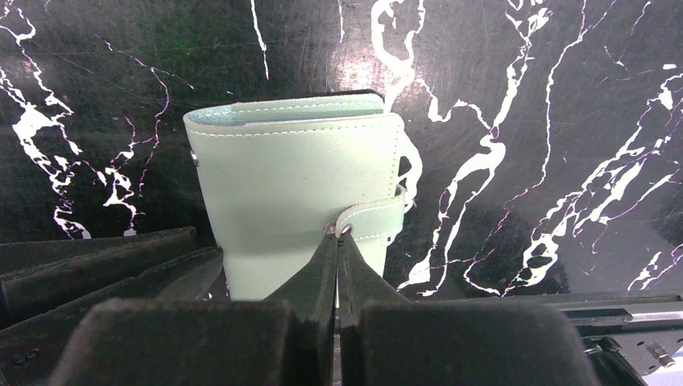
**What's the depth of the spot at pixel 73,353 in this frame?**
31 millimeters.

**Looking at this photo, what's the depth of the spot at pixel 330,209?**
148 millimeters.

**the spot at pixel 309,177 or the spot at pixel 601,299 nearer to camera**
The spot at pixel 309,177.

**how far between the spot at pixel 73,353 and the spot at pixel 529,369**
41 millimeters.

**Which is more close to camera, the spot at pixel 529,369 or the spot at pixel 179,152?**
The spot at pixel 529,369.

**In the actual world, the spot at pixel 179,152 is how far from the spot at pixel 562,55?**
160 millimeters.

